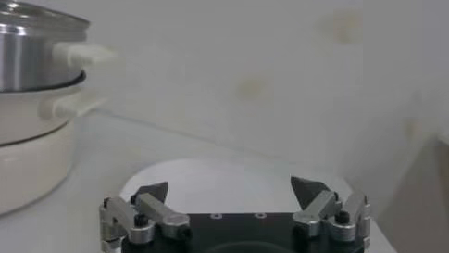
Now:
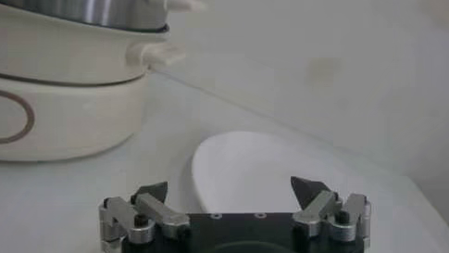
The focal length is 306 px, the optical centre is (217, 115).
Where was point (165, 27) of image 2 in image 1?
[81, 76]
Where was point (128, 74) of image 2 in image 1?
[46, 127]
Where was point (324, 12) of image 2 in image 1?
[242, 42]
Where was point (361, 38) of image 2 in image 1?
[277, 62]
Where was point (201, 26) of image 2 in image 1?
[132, 64]
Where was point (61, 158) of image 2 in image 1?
out of view
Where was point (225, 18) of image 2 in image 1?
[154, 56]
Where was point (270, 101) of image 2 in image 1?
[206, 127]
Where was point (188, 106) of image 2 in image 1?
[125, 142]
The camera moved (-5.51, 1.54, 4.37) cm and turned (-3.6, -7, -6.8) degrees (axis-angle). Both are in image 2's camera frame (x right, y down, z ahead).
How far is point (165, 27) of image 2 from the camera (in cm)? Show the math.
Same point in image 1: (81, 76)
Lens distortion: small
Corrected for the turn = (81, 76) rotated by (3.6, 7, 6.8) degrees = (129, 45)
Shift in x = 129 - 165 = -36 px
Pixels from centre = 129 - 217 = -88 px
Depth = (focal length · move right - pixels from centre · move ahead) / shift = (306 · (-5.51) - (-88) · 4.37) / (-36) = (-1686.06 - (-384.56)) / (-36) = -1301.5 / (-36) = 36.2 cm
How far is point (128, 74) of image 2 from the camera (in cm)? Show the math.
Same point in image 1: (46, 127)
Lens distortion: small
Corrected for the turn = (46, 127) rotated by (3.6, 7, 6.8) degrees = (93, 91)
Shift in x = 93 - 128 = -35 px
Pixels from centre = 93 - 217 = -124 px
Depth = (focal length · move right - pixels from centre · move ahead) / shift = (306 · (-5.51) - (-124) · 4.37) / (-35) = (-1686.06 - (-541.88)) / (-35) = -1144.18 / (-35) = 32.7 cm
